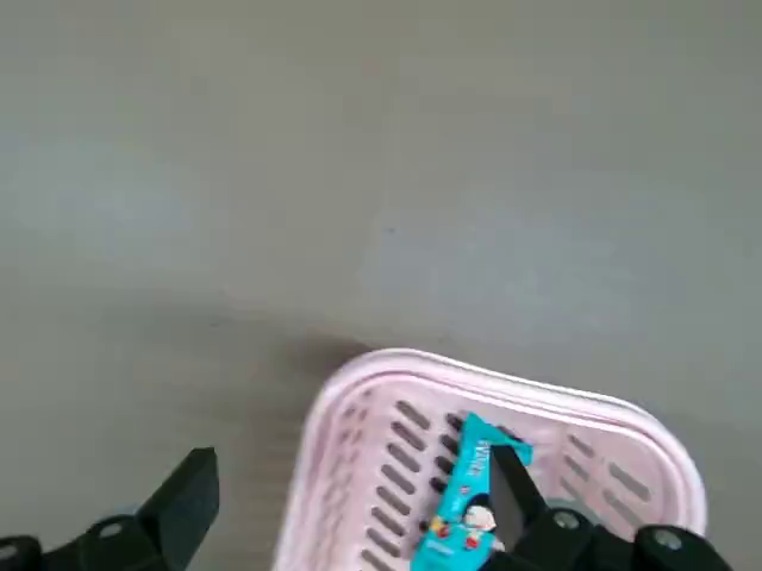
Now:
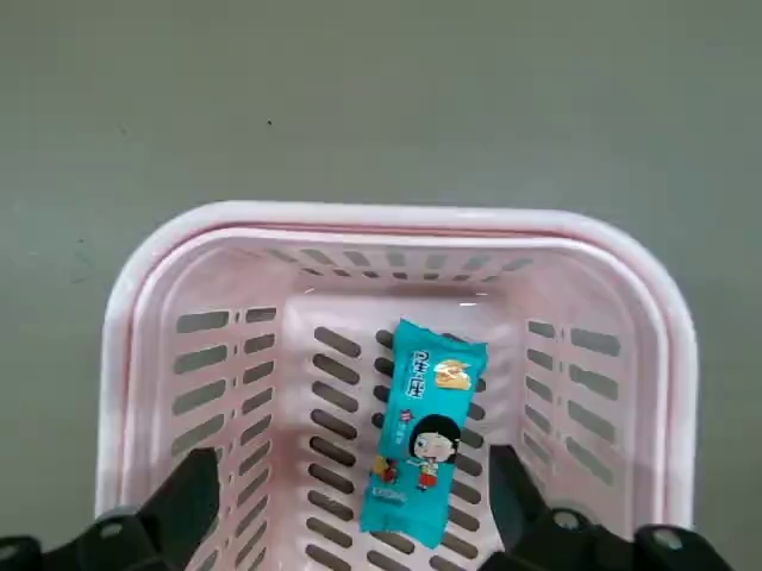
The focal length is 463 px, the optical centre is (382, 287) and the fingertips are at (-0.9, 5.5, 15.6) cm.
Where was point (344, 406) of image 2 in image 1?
[409, 466]
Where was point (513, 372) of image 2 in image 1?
[549, 467]
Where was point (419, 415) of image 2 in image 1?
[474, 491]
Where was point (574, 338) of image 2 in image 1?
[612, 470]
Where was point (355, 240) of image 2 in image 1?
[476, 398]
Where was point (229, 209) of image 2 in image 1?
[404, 364]
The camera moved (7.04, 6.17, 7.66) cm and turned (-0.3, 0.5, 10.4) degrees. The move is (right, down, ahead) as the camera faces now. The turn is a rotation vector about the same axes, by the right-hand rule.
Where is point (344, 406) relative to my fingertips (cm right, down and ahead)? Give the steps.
Match in image 1: (409, 466)
Lens distortion: small
Without the rotation = (409, 466) rotated by (0.3, -0.5, -10.4) degrees = (436, 456)
Parallax in x = 436 - 344 = 92 px
Pixels from centre = 436 - 382 = 54 px
Depth = (focal length * move right - pixels from centre * move ahead) / parallax = (463 * 7.04 - 54 * 7.66) / 92 = (3259.52 - 413.64) / 92 = 2845.88 / 92 = 30.9 cm
Right of the camera = (x - centre x) * depth / focal length = (344 - 382) * 30.9 / 463 = -2.5 cm
Down from the camera = (y - centre y) * depth / focal length = (406 - 287) * 30.9 / 463 = 7.9 cm
Offset = (right, down, depth) - fingertips = (-2.5, 7.9, 30.9) - (-0.9, 5.5, 15.6) = (-1.6, 2.4, 15.3) cm
Between the fingers? no
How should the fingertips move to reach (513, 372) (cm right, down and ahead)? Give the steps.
Match in image 1: (549, 467)
Lens distortion: small
Without the rotation = (549, 467) rotated by (0.3, -0.5, -10.4) degrees = (573, 431)
Parallax in x = 573 - 513 = 60 px
Pixels from centre = 573 - 382 = 191 px
Depth = (focal length * move right - pixels from centre * move ahead) / parallax = (463 * 7.04 - 191 * 7.66) / 60 = (3259.52 - 1463.06) / 60 = 1796.46 / 60 = 29.9 cm
Right of the camera = (x - centre x) * depth / focal length = (513 - 382) * 29.9 / 463 = 8.5 cm
Down from the camera = (y - centre y) * depth / focal length = (372 - 287) * 29.9 / 463 = 5.5 cm
Offset = (right, down, depth) - fingertips = (8.5, 5.5, 29.9) - (-0.9, 5.5, 15.6) = (9.4, 0.0, 14.3) cm
Between the fingers? no
